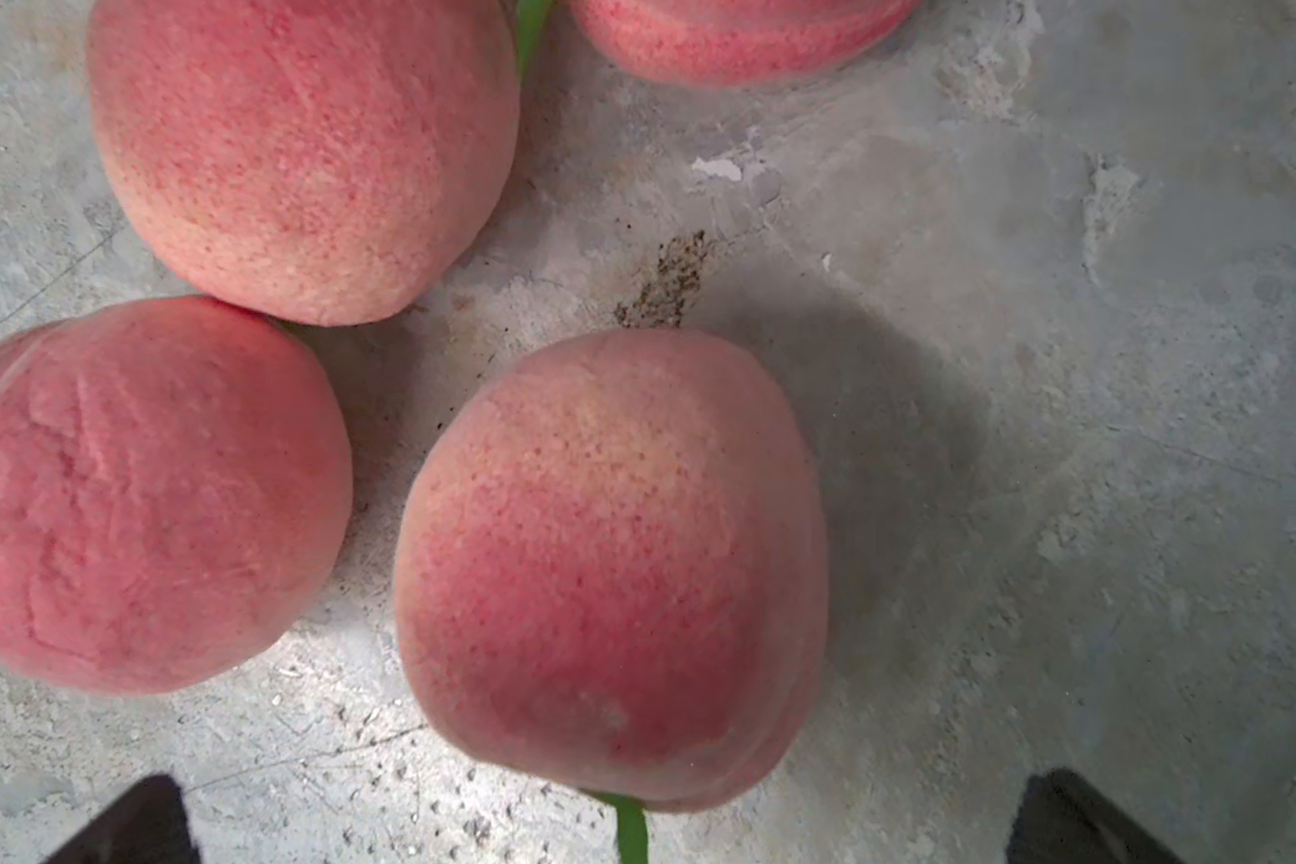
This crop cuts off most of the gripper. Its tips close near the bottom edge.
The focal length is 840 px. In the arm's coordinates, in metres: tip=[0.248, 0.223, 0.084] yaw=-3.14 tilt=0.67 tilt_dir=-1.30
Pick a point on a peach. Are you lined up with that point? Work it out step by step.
Peach: at (297, 34)
Where the gripper would land, going straight down: (629, 759)
Error right in the image ≈ -0.050 m
Error up in the image ≈ 0.100 m
Image right, in the arm's axes = (cos(yaw), sin(yaw)) = (cos(-3.14), sin(-3.14)) = (-1.000, -0.002)
Image up, in the arm's axes = (-sin(yaw), cos(yaw)) = (0.002, -1.000)
Move = error right × image right + error up × image up = -0.050 × (-1.000, -0.002) + 0.100 × (0.002, -1.000) = (0.050, -0.100) m
Goal = tip + move = (0.248, 0.223) + (0.050, -0.100) = (0.298, 0.123) m
Distance to move = √(0.050² + (-0.100)²) = 0.112 m
Lined up (within 0.02 m)? 0.112 ≥ 0.02, so no
